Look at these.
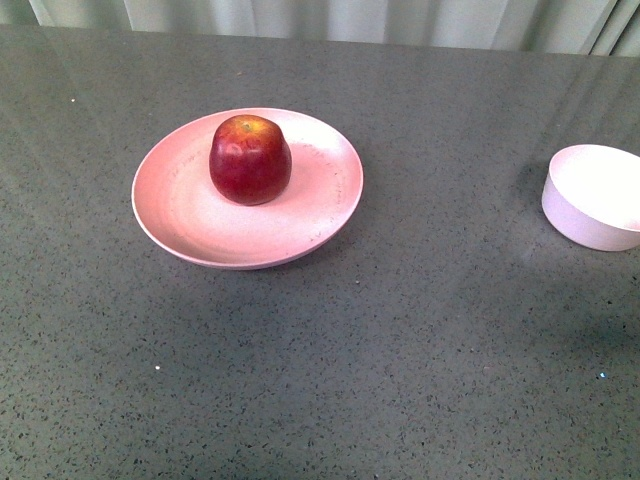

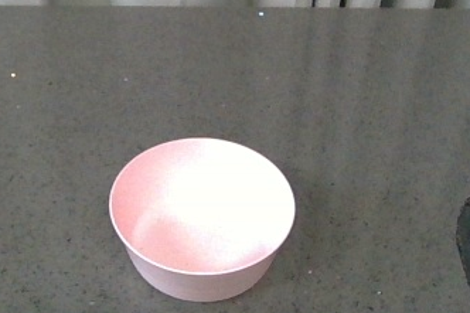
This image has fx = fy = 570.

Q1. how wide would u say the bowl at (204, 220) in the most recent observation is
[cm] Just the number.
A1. 12.1

